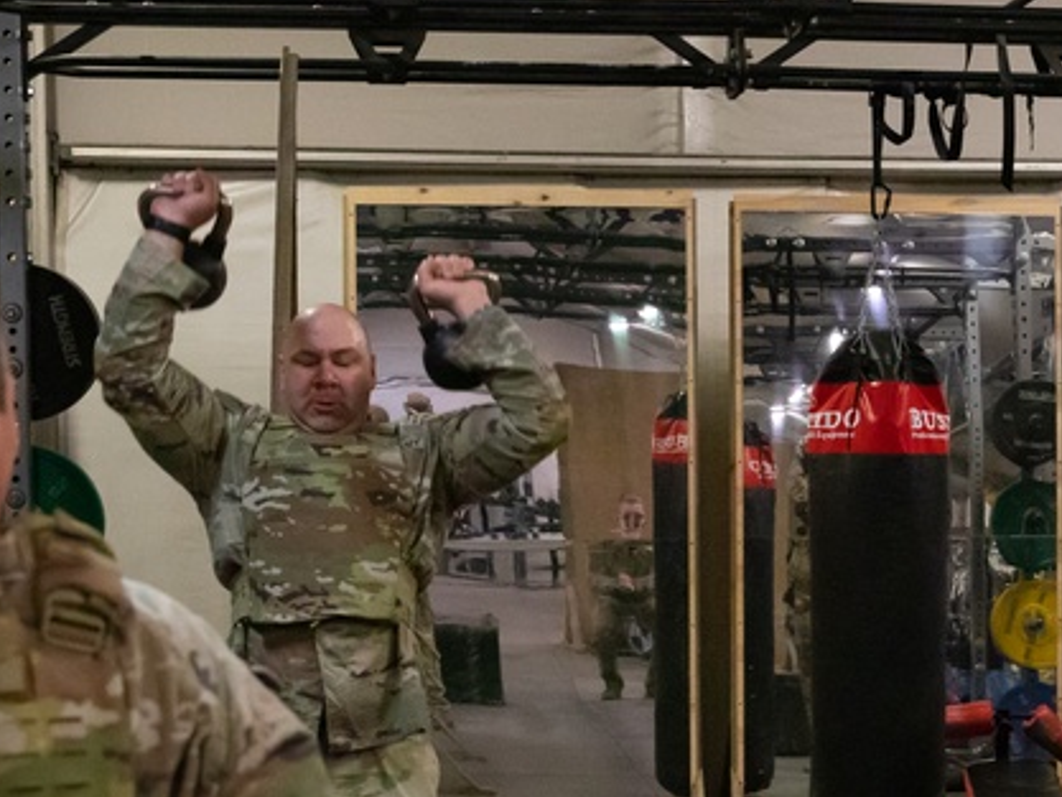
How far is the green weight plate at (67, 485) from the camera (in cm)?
596.1
